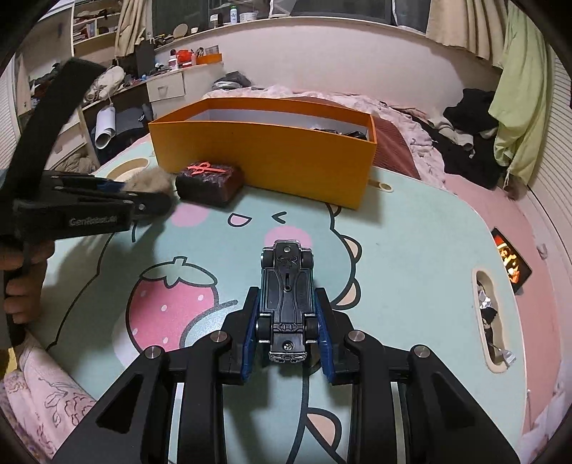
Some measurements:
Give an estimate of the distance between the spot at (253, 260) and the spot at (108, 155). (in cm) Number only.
182
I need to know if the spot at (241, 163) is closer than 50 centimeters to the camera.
Yes
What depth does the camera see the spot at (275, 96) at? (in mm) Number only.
672
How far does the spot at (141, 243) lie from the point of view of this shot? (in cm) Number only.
16
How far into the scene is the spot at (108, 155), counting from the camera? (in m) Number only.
1.19
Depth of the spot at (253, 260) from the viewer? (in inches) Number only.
6
